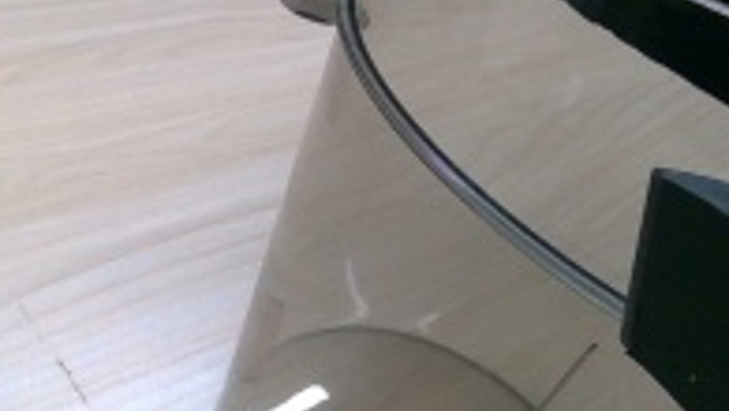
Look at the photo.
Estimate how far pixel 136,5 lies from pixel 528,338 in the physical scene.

39.1 cm

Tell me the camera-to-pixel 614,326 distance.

11.5 cm

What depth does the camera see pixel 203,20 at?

47.2 cm

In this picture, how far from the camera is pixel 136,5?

46.0 cm

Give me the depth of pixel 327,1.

55.2 cm

